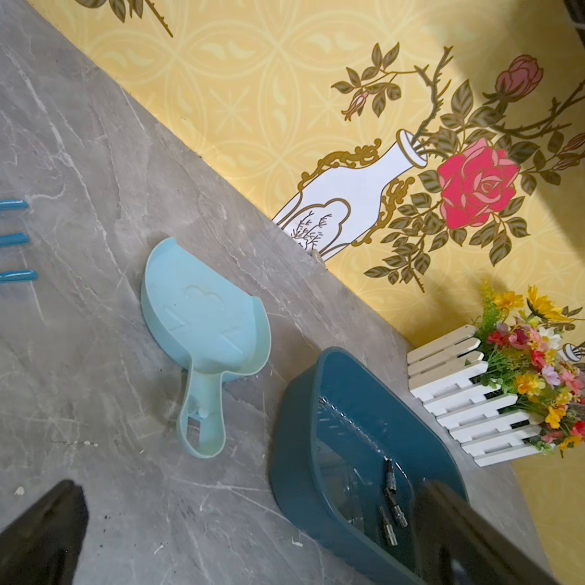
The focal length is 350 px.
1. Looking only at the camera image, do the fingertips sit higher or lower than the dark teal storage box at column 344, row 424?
lower
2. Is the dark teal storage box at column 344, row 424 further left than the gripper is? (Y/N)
N
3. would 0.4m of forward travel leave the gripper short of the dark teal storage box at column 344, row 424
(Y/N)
N
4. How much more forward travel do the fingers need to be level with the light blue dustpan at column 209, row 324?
24.2cm
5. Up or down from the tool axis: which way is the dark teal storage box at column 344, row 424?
down
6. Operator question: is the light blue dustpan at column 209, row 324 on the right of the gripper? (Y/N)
N
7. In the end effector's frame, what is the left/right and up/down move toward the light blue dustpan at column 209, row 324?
3.6cm left, then 8.8cm down
